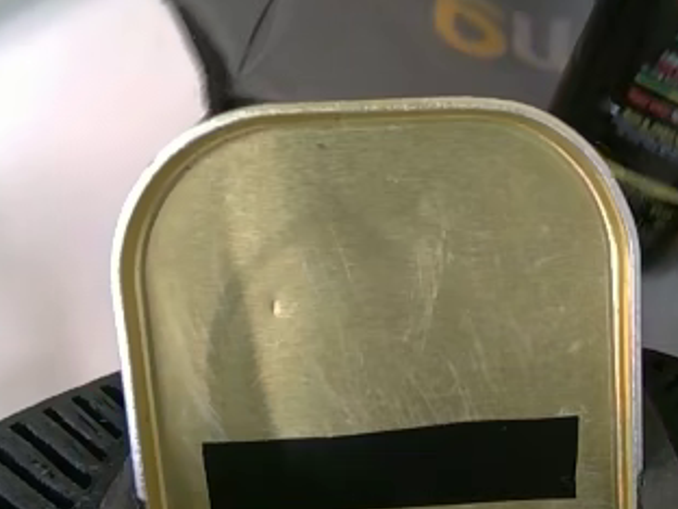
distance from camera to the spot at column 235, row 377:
9.3 cm
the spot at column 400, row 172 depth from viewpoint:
9.2 cm
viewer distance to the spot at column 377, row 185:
9.2 cm
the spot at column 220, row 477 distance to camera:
9.3 cm
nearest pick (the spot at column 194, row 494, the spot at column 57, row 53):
the spot at column 194, row 494
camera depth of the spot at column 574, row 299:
9.1 cm
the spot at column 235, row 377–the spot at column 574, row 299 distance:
3.8 cm
